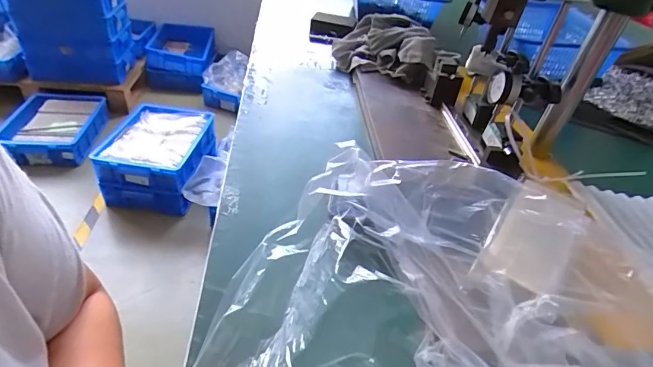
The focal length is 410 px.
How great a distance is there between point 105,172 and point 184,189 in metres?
0.282

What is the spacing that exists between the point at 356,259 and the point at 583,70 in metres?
0.380

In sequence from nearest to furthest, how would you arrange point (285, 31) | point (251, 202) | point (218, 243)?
point (218, 243)
point (251, 202)
point (285, 31)

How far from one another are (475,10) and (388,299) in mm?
576

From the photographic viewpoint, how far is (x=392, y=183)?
0.308 m

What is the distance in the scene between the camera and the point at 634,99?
735 millimetres

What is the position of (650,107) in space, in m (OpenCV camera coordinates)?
(0.565, -0.133, 0.717)

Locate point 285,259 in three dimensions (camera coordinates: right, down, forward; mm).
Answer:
(-35, 65, 349)

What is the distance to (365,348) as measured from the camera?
297mm

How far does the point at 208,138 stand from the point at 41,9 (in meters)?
1.041

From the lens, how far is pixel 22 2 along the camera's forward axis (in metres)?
1.846

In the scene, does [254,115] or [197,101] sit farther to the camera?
[197,101]

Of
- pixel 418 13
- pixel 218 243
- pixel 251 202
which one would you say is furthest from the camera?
pixel 418 13

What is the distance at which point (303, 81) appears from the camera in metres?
0.753

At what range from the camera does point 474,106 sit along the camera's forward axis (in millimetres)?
596

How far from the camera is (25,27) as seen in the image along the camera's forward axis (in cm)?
190.4

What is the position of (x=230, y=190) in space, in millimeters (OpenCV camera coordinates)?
(-110, 8, 468)

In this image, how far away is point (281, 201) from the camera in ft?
1.513

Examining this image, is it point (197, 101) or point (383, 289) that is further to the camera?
point (197, 101)

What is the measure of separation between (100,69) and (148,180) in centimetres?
96.0

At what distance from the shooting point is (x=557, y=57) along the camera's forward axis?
72.2 centimetres

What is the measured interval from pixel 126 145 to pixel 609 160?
1451mm

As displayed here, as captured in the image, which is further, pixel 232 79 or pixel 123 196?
pixel 232 79
